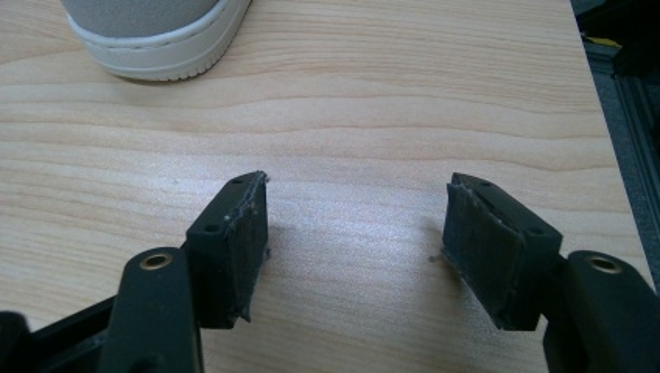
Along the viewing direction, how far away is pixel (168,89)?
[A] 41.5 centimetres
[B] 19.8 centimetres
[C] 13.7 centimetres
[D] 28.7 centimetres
C
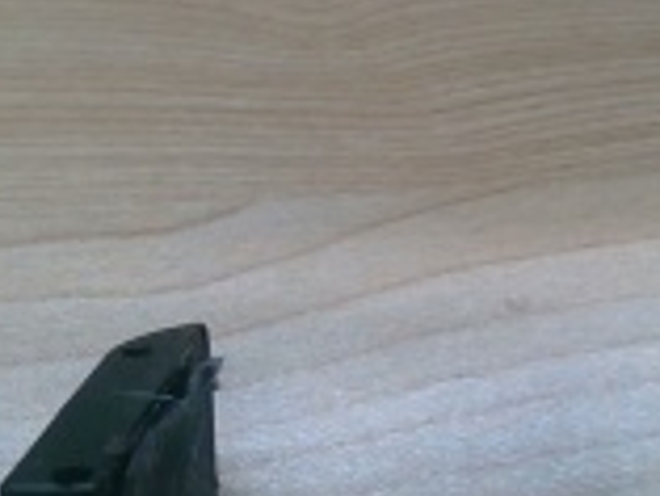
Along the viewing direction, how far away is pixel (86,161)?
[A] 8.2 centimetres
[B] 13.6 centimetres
B
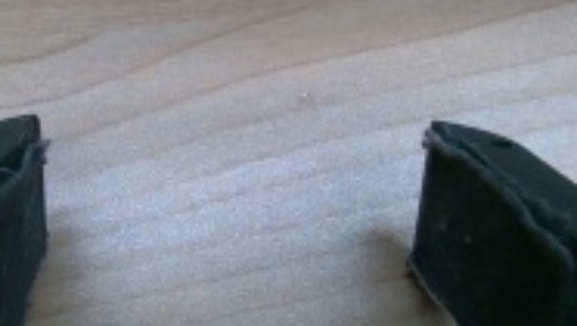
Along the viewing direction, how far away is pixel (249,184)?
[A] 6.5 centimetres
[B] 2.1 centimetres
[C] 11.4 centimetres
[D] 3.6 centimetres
C
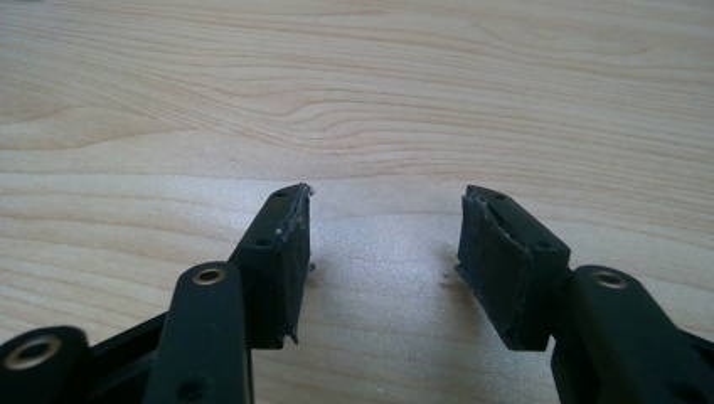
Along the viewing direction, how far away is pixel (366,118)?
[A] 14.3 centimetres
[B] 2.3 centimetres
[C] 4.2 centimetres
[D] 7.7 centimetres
A
